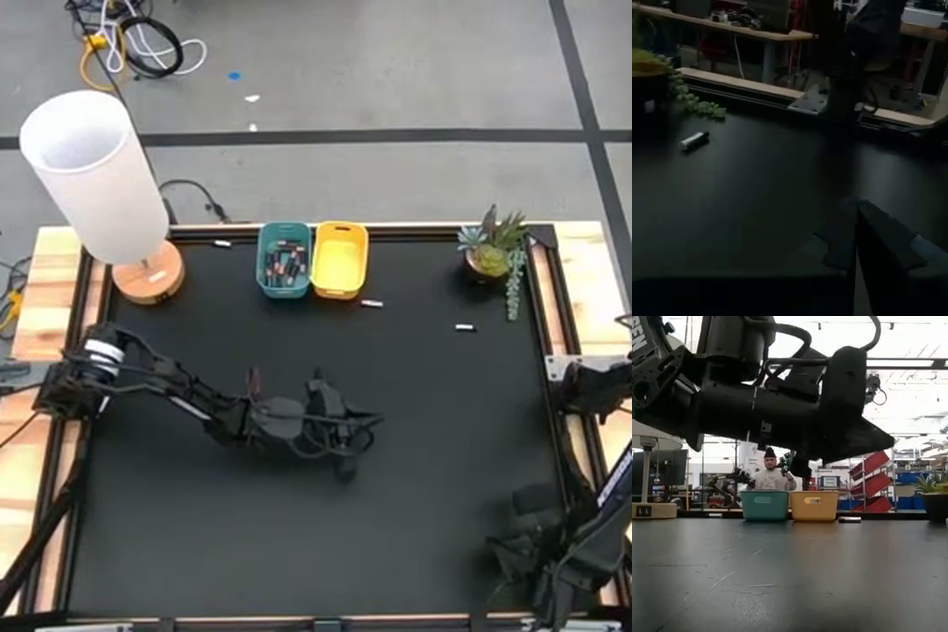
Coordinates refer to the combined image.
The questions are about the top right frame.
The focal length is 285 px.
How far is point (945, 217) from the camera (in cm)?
28.7
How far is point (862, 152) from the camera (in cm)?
39.4
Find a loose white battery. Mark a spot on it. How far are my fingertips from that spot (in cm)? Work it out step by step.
Where the fingertips would meet: at (854, 210), depth ≈ 11.0 cm
Loose white battery: at (694, 139), depth ≈ 33.6 cm
Forward = object depth - fingertip depth = 33.6 - 11.0 = 22.6 cm
Right of the fingertips ≈ -16.8 cm
Down from the fingertips ≈ -4.4 cm
Distance = √(forward² + right² + down²) = √(22.6² + (-16.8)² + (-4.4)²) = 28.5 cm
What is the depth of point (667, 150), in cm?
31.9
